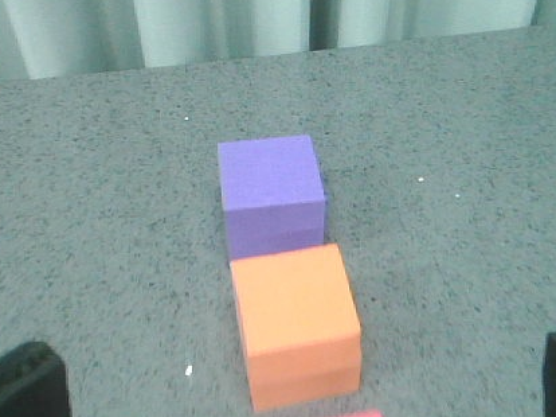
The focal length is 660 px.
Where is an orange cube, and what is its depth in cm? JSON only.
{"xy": [300, 328], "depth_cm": 32.2}
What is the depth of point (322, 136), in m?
0.511
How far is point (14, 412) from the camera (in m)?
0.080
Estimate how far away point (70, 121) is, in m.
0.520
